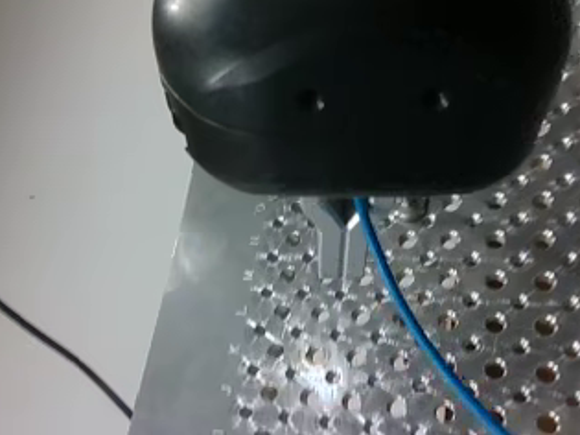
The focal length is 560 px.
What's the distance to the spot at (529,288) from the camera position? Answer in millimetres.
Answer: Depth: 245 mm.
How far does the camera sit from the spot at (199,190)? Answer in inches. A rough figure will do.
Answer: 13 in or so.
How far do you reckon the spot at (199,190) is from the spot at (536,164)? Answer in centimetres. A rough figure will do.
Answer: About 18 cm apart.
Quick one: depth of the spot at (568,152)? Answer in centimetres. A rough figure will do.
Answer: That's 27 cm.
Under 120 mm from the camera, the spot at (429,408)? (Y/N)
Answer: N
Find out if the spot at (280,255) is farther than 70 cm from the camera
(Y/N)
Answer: N
